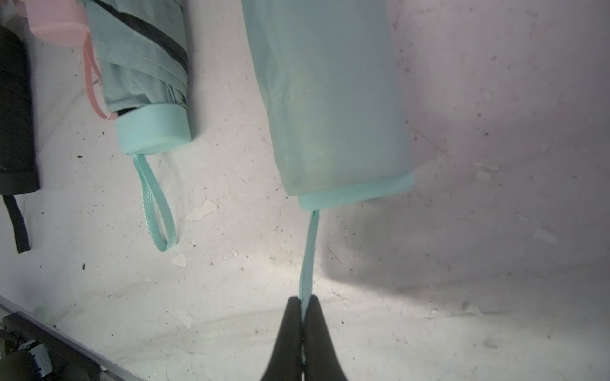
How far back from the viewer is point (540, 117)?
0.319 feet

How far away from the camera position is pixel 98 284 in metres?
0.221

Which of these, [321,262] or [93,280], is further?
[93,280]

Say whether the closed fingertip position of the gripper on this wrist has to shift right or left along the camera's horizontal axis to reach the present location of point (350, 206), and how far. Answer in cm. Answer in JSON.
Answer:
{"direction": "right", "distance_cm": 2.9}

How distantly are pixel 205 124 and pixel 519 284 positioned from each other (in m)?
0.206

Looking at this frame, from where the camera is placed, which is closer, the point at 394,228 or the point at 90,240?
the point at 394,228

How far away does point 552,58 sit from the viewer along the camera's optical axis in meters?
0.095

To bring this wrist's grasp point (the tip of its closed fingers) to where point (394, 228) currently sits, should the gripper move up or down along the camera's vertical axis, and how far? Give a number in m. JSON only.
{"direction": "up", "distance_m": 0.029}

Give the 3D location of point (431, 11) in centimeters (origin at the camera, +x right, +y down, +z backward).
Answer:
(6.6, -8.3, -10.8)

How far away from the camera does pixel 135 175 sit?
0.626ft

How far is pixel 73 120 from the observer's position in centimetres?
21.7

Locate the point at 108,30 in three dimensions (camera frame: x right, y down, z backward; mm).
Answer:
(-121, -92, -134)

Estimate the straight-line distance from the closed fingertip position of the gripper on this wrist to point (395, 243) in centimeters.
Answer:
6.2

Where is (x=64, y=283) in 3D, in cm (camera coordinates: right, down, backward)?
(-27.1, 10.1, -24.4)

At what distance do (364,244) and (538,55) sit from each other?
11.5 centimetres

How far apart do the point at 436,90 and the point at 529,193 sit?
6.3cm

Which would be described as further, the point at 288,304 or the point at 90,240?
the point at 90,240

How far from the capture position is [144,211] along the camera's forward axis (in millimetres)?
171

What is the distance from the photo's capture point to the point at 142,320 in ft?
0.661

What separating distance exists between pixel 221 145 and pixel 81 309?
0.254 metres

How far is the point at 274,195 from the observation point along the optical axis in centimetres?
14.4

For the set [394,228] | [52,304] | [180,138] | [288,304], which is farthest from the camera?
[52,304]

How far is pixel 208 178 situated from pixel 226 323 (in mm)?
106

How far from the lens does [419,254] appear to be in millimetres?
117

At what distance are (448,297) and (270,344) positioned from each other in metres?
0.120

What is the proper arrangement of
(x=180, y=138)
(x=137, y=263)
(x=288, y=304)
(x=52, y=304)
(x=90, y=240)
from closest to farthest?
1. (x=288, y=304)
2. (x=180, y=138)
3. (x=137, y=263)
4. (x=90, y=240)
5. (x=52, y=304)

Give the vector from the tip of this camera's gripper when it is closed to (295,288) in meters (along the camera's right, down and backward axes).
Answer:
(-0.005, 0.012, -0.049)
